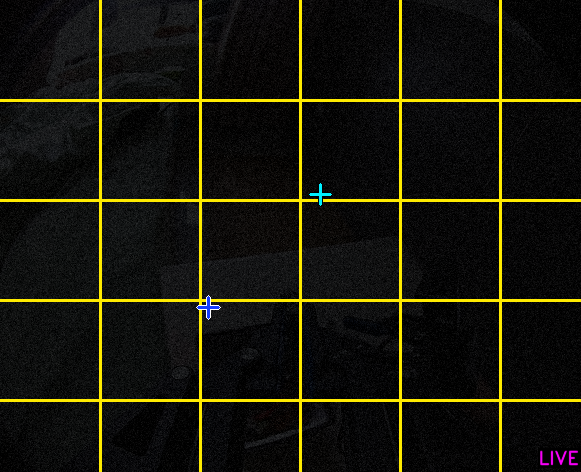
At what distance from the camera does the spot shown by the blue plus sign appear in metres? 0.25 meters from the camera.
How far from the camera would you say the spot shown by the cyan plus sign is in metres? Maybe 1.18 meters.
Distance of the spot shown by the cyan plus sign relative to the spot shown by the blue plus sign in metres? The distance is about 1.04 meters.
